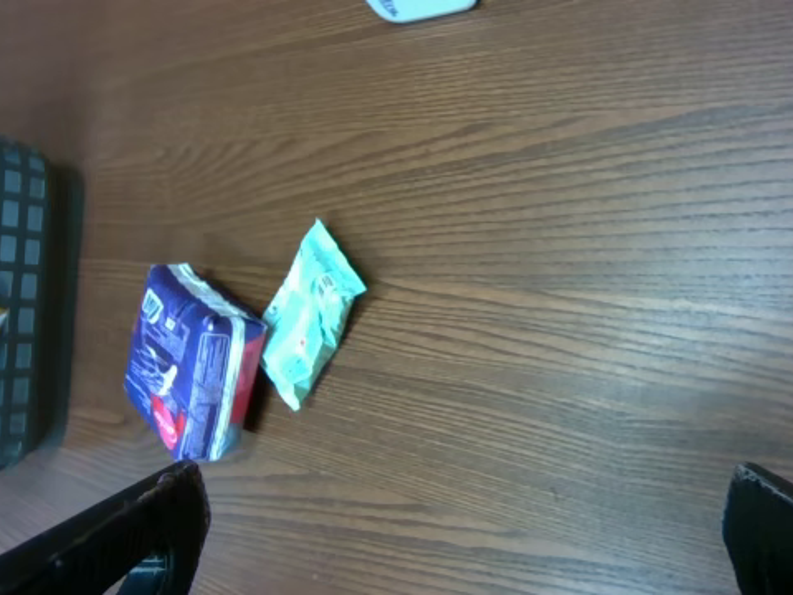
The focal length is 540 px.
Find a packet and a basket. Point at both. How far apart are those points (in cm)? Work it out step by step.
Packet: at (308, 311), depth: about 42.1 cm
Basket: at (10, 212), depth: about 54.4 cm
Difference across the image: about 35.6 cm
Depth difference = 54.4 - 42.1 = 12.3 cm
Total distance = sqrt(difference across the image^2 + depth difference^2) = sqrt(35.6^2 + 12.3^2) = 37.7 cm
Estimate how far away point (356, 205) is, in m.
0.442
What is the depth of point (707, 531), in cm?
30.8
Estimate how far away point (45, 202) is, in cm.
57.8
